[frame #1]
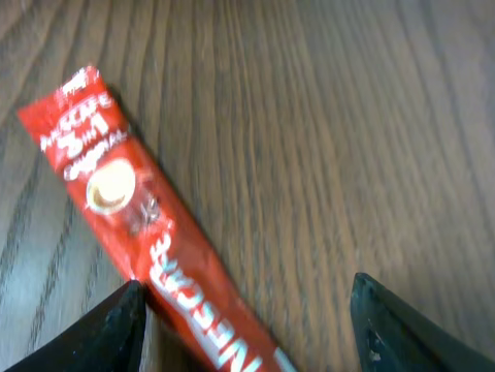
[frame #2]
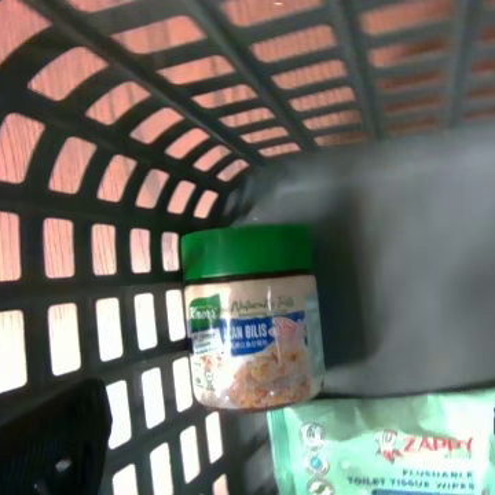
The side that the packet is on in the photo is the right.
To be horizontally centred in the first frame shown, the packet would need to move right.
